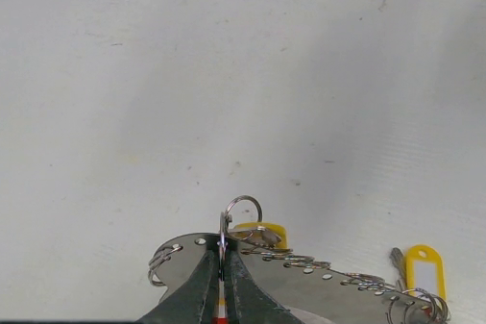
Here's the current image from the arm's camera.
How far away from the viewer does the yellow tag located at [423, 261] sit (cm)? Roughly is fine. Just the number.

24

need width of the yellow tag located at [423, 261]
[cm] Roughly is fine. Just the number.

2

